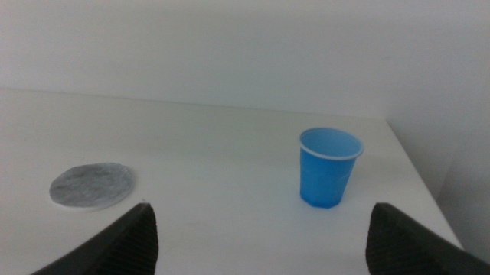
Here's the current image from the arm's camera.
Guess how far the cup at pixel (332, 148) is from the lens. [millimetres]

About 403 mm.

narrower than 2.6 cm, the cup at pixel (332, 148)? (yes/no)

No.

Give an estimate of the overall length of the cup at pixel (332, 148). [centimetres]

I'd put the cup at pixel (332, 148) at 9.0 cm.

